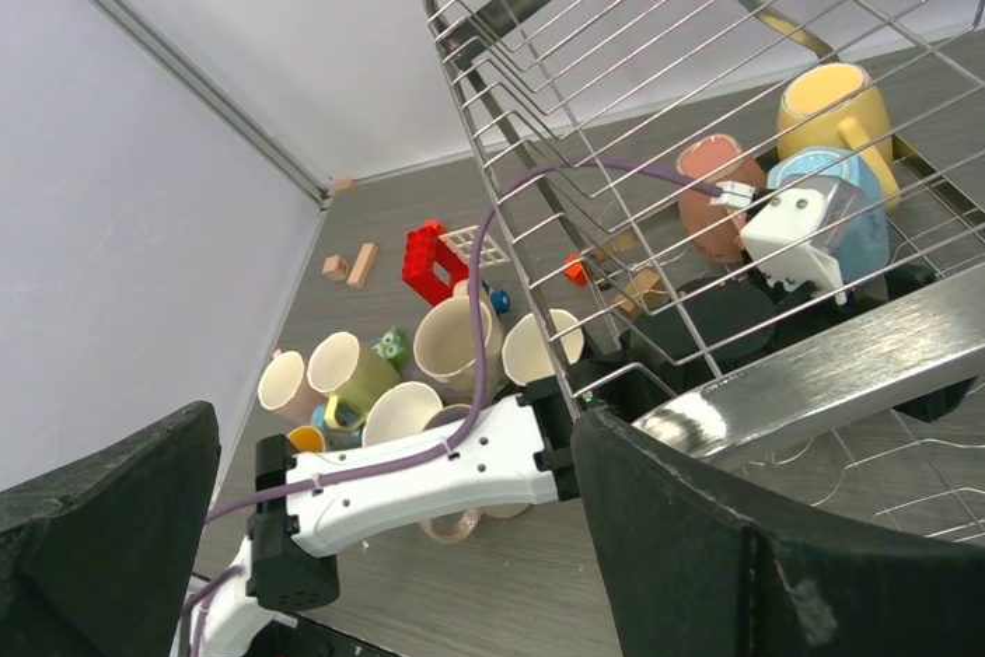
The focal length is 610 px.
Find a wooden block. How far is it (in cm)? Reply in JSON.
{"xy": [370, 248], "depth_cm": 97.8}
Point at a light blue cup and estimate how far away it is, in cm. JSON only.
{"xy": [860, 251], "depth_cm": 38.7}
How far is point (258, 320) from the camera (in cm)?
111.5
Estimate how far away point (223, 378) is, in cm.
106.0
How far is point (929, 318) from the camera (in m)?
0.145
